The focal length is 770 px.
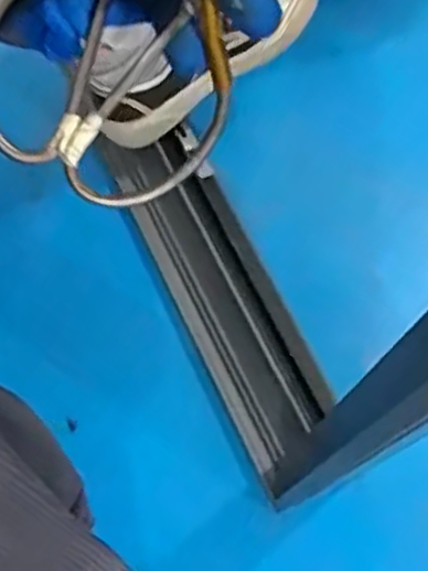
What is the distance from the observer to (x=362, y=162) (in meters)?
0.921

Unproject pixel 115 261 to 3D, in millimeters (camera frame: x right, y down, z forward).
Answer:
(-100, -24, 775)

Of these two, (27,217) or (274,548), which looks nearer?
(274,548)

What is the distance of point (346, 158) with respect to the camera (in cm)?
92.2

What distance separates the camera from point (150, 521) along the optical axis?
714mm

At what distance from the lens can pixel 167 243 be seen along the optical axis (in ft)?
2.500

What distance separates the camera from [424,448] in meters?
0.678

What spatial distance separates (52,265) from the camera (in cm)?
78.4

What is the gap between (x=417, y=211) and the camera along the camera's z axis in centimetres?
88.3

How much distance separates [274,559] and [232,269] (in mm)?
260

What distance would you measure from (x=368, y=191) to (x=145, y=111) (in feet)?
0.988

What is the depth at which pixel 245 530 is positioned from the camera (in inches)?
27.67

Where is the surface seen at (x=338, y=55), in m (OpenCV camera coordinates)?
(0.149, -0.279, 0.937)

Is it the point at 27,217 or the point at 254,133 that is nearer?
the point at 27,217

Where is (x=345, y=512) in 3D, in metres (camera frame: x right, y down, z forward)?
(0.112, 0.195, 0.694)

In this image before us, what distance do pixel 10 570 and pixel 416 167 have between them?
705 mm

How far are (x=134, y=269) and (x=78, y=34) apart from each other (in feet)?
1.543

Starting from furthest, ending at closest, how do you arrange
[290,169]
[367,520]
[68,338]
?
[290,169], [68,338], [367,520]

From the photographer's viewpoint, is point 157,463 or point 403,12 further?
point 403,12

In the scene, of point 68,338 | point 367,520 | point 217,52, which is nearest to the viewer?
point 217,52

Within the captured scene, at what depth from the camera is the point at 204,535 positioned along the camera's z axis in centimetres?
70.6

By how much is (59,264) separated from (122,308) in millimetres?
83

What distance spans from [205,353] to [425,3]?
0.517 metres
